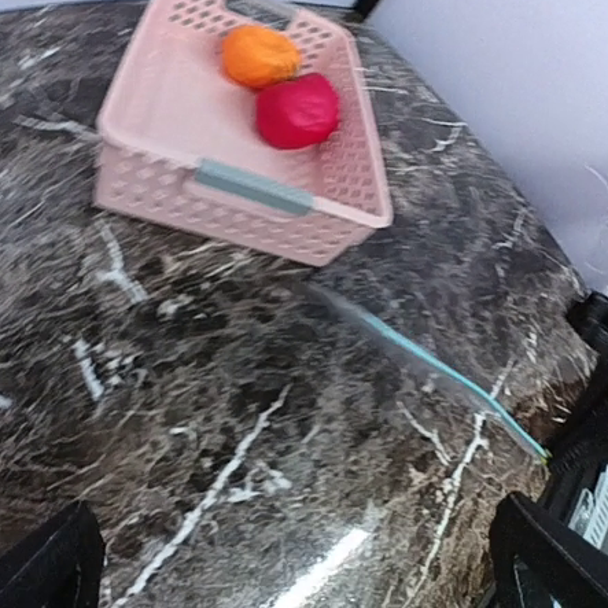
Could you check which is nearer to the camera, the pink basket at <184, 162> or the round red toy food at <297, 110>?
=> the pink basket
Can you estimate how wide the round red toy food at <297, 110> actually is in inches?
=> 3.0 inches
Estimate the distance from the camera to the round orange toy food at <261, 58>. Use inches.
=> 16.8 inches
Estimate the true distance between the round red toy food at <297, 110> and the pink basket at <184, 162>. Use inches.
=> 6.4 inches
